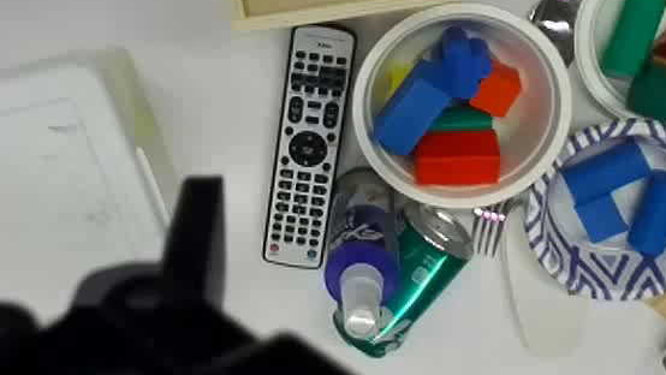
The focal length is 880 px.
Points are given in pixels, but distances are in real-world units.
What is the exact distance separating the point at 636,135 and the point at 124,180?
1.246ft

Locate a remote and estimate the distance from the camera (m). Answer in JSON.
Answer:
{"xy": [309, 147], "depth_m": 0.691}

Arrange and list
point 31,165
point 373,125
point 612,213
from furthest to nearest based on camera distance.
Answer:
point 612,213
point 373,125
point 31,165

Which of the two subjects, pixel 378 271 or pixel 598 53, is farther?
pixel 598 53

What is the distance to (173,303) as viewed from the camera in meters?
0.114

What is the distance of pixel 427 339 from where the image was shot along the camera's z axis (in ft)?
2.585

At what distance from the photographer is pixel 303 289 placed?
2.495 ft

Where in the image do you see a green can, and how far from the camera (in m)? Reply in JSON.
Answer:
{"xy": [424, 272], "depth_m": 0.702}

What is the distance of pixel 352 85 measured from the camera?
2.247 ft

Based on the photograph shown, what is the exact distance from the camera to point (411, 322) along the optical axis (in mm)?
724

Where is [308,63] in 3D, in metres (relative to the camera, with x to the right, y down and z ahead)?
(-0.019, -0.095, 0.665)

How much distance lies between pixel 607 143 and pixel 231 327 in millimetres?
634

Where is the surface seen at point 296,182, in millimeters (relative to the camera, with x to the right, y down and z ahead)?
(-30, -5, 704)

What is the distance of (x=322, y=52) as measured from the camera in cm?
66.1

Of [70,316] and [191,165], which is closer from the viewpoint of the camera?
[70,316]

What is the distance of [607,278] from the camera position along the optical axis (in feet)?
2.387

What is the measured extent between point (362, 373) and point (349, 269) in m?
0.226

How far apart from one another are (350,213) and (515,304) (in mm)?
198

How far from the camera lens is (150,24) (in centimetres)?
67.3

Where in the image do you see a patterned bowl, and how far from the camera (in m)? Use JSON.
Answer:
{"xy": [563, 266], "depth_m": 0.721}
